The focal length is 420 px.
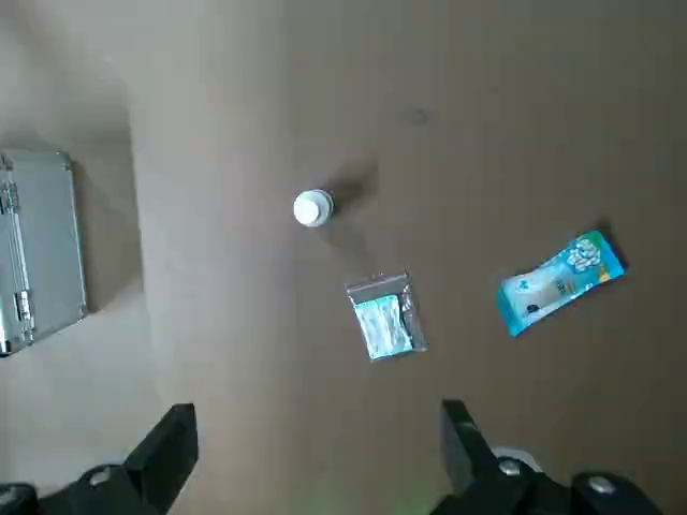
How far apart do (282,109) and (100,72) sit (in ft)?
0.85

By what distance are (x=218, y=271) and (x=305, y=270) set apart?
0.429ft

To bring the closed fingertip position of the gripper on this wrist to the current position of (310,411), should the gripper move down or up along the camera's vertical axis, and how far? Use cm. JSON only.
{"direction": "down", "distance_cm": 18.5}

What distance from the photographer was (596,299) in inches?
23.07

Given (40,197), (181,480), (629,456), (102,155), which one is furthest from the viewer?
(629,456)

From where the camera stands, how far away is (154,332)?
644mm

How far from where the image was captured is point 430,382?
0.63 m

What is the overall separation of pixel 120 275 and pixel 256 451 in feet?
1.16

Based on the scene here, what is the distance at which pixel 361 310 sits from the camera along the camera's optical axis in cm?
61.3

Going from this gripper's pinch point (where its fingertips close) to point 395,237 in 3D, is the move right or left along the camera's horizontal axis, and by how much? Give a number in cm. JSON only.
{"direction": "right", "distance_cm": 8.0}

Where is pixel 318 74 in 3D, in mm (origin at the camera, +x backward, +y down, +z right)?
(-551, -246, -35)

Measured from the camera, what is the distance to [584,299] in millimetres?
587

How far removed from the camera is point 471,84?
21.27 inches

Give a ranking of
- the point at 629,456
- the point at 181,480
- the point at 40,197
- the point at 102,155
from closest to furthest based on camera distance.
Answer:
the point at 181,480, the point at 40,197, the point at 102,155, the point at 629,456

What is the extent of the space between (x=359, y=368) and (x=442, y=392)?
132 millimetres

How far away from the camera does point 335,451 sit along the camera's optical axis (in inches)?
26.17

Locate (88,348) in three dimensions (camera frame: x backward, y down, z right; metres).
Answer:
(-0.657, 0.142, -0.409)

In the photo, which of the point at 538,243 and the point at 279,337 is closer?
the point at 538,243

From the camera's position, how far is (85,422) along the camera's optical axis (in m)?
0.69

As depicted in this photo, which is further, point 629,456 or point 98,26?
point 629,456

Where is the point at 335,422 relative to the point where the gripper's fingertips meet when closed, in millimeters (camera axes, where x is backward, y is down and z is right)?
(-498, 203, -6)

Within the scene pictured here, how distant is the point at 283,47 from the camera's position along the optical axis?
0.55 metres

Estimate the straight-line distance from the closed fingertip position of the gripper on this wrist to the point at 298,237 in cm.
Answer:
45.4

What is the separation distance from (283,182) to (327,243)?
10.5cm

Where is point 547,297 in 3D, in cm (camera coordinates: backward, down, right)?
(-58.5, 5.4, 28.7)

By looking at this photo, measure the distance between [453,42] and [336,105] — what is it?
0.17 m

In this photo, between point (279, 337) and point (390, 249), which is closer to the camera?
point (390, 249)
